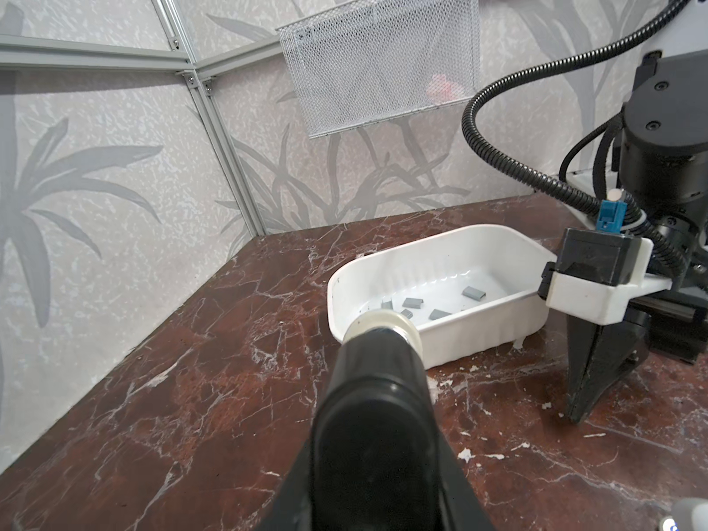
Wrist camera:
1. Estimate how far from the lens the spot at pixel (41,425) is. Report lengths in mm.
412
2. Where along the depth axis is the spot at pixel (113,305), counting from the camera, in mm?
515
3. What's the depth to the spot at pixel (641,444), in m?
0.199
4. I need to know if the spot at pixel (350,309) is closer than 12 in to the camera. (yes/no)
No
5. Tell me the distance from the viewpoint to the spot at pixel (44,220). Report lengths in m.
0.450
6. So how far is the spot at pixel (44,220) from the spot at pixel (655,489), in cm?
70.7
